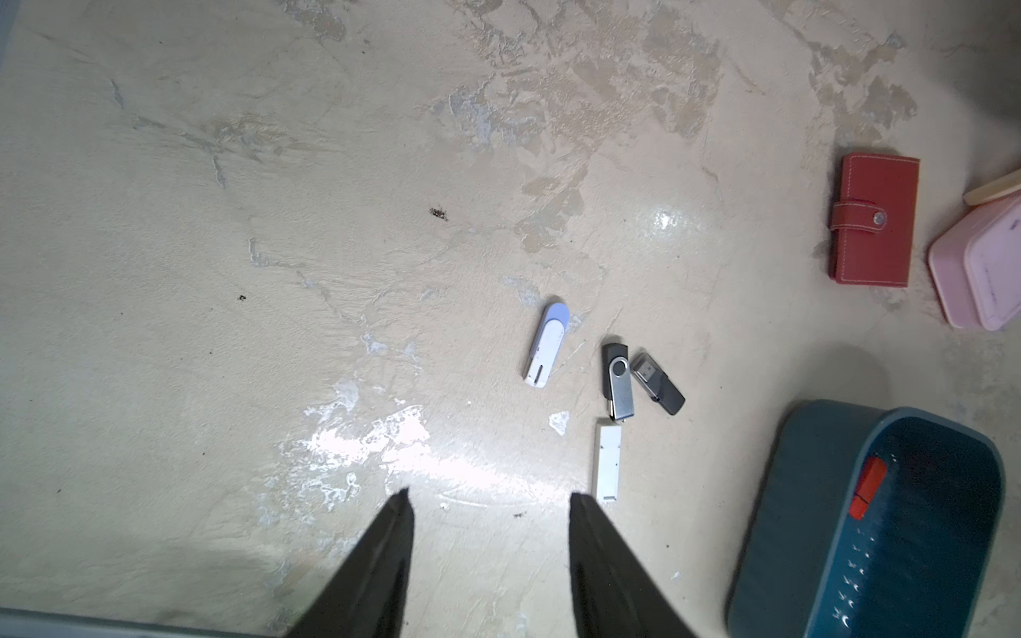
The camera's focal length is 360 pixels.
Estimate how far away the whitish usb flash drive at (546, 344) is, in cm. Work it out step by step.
Real size ≈ 6.0 cm
Opposite edges: (532, 385), (561, 303)
Size in the image = √((561 − 532)² + (385 − 303)²) = 87 px
Distance from the camera = focal length × real size ÷ size in the image = 360 × 6.0 ÷ 87 = 24.8 cm
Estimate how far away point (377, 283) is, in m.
0.24
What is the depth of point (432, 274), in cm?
24.6
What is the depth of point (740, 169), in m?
0.30
